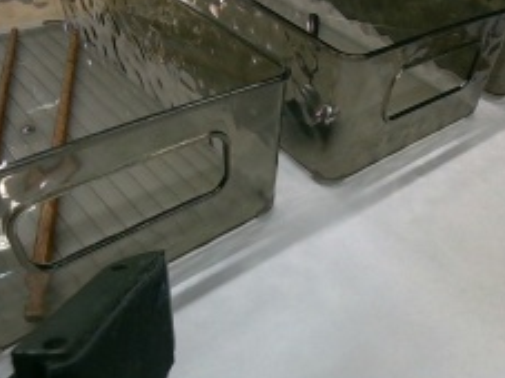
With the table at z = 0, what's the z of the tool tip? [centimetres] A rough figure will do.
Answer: The drop is 9 centimeters.
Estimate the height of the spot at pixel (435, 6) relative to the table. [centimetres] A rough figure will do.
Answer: It's 5 centimeters up.
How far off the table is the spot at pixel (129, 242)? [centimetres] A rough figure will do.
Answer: Its height is 3 centimeters.
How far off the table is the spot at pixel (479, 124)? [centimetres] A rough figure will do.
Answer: It's 0 centimeters up.
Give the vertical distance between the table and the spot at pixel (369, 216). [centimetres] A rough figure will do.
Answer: It's 0 centimeters up.
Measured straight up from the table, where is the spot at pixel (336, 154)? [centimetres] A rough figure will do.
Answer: Its height is 2 centimeters.
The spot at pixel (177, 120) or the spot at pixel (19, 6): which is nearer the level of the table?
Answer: It's the spot at pixel (19, 6).
